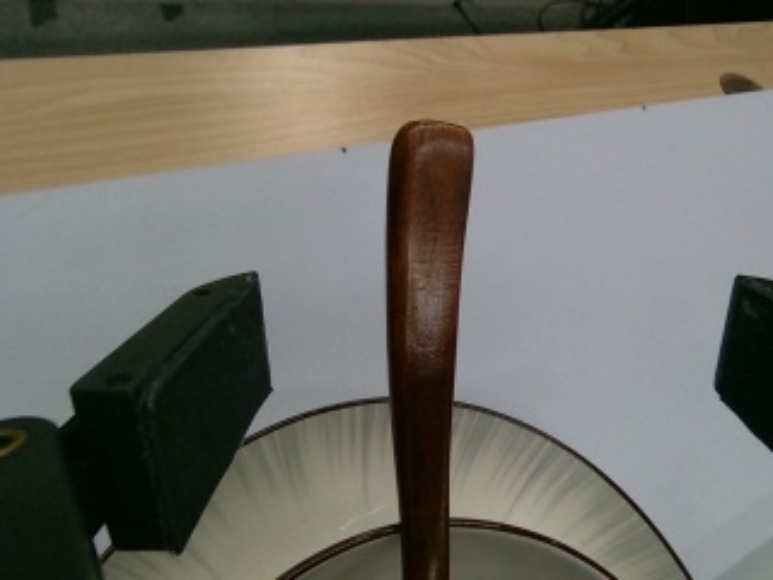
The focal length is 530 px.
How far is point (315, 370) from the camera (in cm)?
19.3
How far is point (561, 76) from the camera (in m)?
0.361
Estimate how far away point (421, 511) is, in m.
0.098
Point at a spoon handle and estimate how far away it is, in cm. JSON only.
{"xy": [431, 153], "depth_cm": 9.5}
